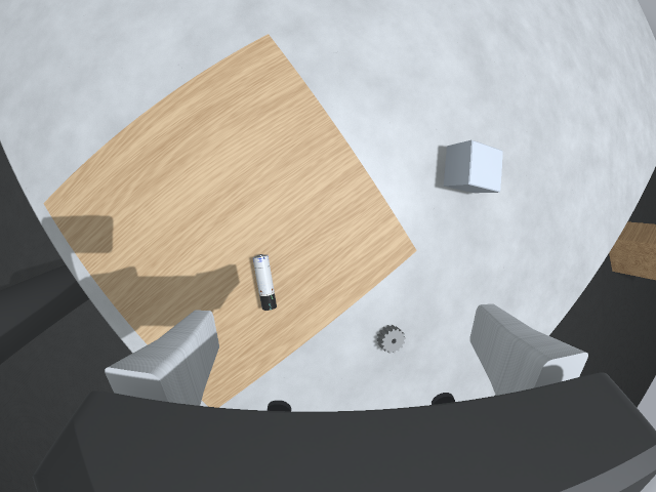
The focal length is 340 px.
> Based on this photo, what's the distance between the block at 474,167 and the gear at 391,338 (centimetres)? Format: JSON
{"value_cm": 19.6}
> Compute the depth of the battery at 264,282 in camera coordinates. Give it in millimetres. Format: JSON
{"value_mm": 298}
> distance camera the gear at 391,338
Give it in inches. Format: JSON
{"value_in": 13.4}
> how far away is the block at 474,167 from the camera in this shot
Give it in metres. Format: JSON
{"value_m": 0.310}
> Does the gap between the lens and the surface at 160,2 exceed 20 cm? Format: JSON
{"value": true}
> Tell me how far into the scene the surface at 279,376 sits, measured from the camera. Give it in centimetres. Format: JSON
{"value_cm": 32.7}
